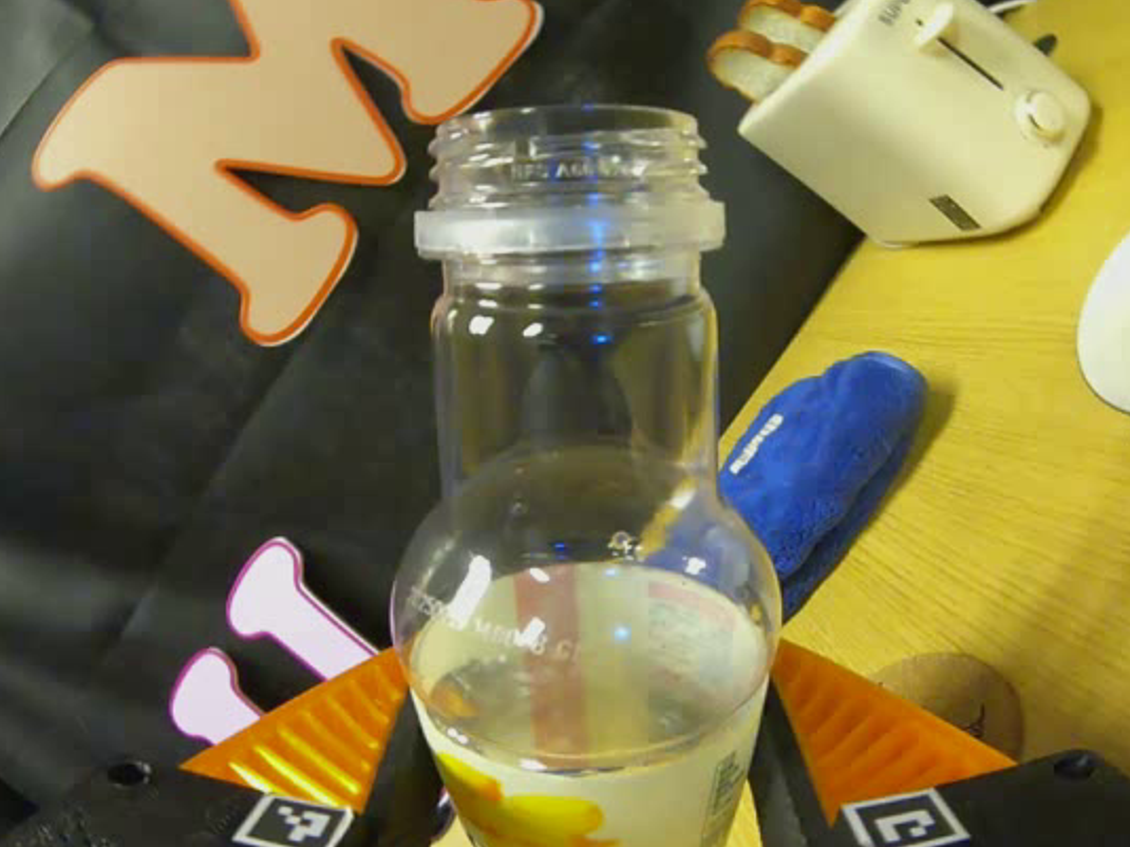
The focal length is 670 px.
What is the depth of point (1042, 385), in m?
0.227
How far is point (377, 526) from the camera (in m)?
0.485
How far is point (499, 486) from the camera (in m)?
0.082
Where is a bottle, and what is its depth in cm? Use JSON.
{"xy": [584, 590], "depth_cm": 7.9}
